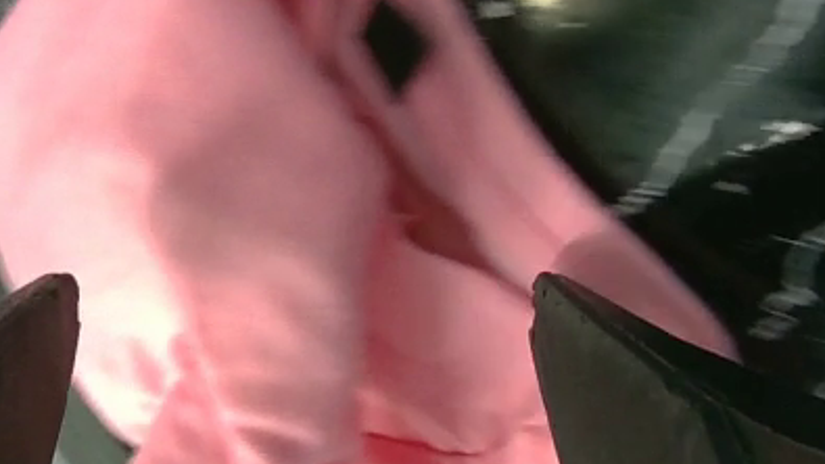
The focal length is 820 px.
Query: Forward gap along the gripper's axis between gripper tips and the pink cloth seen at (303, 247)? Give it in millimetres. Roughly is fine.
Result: 13mm.
